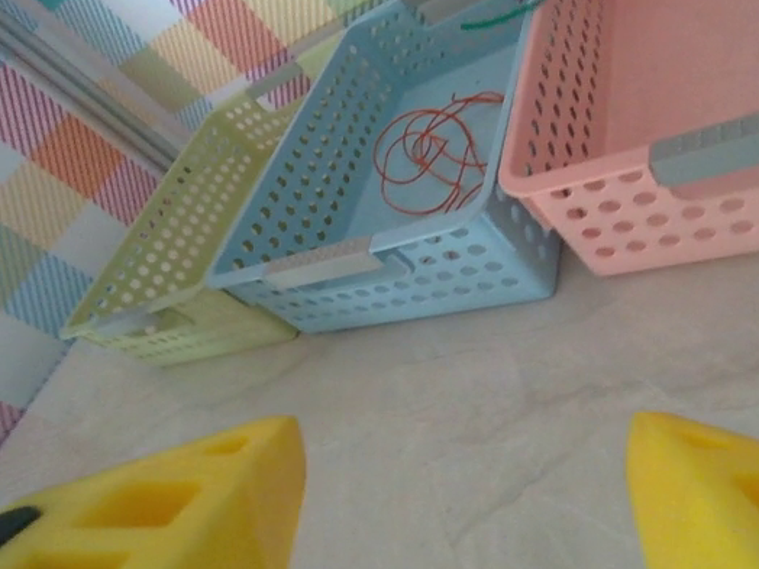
The pink basket located at (719, 96) and the blue basket located at (317, 252) differ in distance from the gripper's fingertips, and the farther object is the pink basket.
The way the pale yellow basket located at (149, 307) must go, vertically in the frame, to land at the pink basket located at (719, 96) is up.
In this photo, the way the pale yellow basket located at (149, 307) must go, left or right, to reach the pink basket located at (719, 96) is right.
